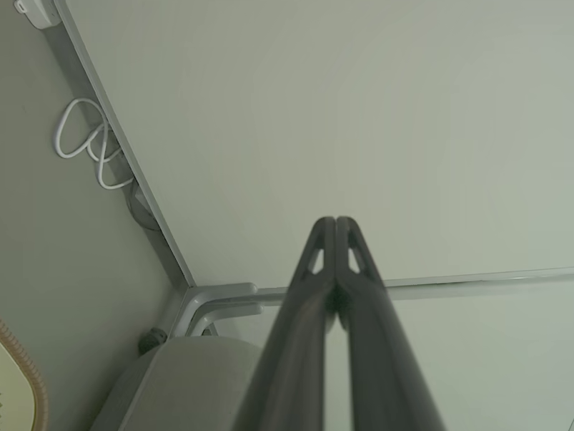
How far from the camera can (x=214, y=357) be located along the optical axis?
2.324 feet

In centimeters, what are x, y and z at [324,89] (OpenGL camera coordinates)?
(6.9, 23.3, -63.7)

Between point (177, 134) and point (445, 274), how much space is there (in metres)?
0.71

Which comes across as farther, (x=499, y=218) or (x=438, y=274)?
(x=438, y=274)

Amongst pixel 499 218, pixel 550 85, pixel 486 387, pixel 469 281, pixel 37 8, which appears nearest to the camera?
pixel 550 85

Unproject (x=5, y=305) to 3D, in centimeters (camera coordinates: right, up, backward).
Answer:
(-41.9, -13.4, -58.4)

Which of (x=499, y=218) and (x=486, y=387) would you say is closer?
(x=499, y=218)

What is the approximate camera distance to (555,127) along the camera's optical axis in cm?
59.9

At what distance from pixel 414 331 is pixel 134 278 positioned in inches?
29.45

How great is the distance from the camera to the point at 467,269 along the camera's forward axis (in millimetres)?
836

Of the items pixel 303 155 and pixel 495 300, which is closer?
pixel 303 155

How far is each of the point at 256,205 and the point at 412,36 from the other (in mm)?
472

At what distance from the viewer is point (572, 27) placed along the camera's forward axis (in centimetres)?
50.0

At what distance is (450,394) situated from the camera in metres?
1.11

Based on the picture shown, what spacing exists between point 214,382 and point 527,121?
0.76m

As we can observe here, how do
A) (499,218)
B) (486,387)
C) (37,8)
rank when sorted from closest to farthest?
(37,8), (499,218), (486,387)

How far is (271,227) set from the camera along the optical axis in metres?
0.84

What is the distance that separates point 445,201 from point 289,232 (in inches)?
14.48

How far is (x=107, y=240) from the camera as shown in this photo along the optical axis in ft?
2.65

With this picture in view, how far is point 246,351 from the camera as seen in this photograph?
0.73m

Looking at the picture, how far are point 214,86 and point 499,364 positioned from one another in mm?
1097

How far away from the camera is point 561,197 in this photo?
0.68 m

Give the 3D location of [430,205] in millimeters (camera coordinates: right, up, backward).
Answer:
(321, 21, -744)
